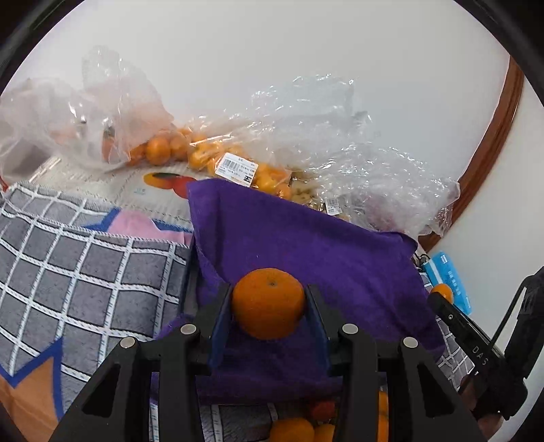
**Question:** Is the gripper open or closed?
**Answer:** Partly open, around a fruit

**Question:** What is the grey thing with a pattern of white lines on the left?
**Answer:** A checked cloth

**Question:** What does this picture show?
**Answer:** A two-fingered gripper is at an orange fruit over a dark purple container, with more fruit, clear plastic bags and a checked cloth around it.

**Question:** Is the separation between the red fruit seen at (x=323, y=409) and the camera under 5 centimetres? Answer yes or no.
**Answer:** no

